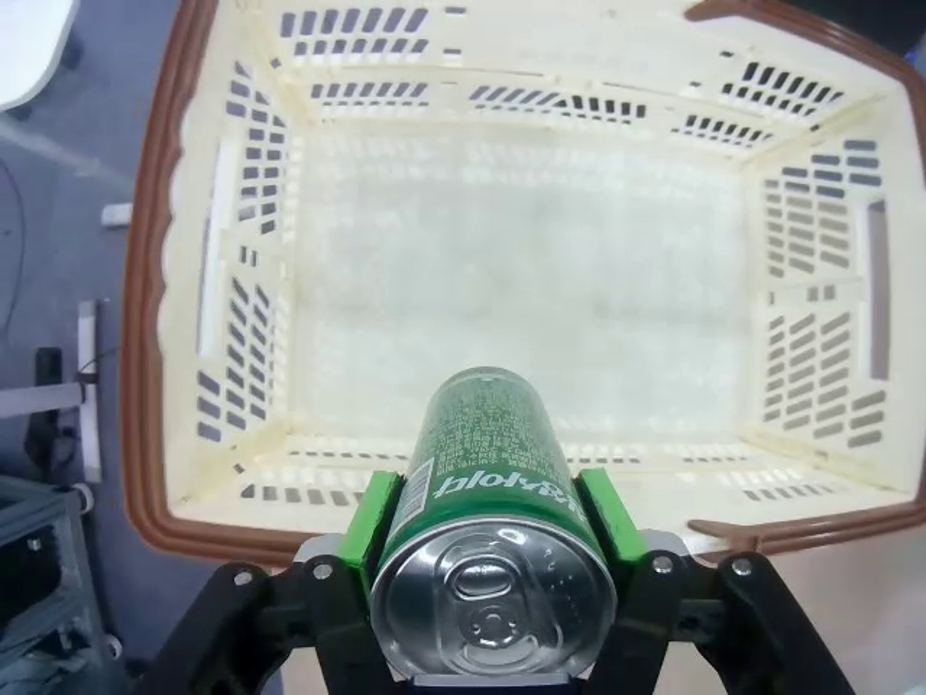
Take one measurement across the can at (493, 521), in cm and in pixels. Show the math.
Actual size ~ 4.2 cm
Edges: (392, 521), (588, 521)
Size in the image = 588 - 392 = 196 px
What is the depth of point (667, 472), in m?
0.291
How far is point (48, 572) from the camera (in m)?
0.981
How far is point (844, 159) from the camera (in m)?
0.257
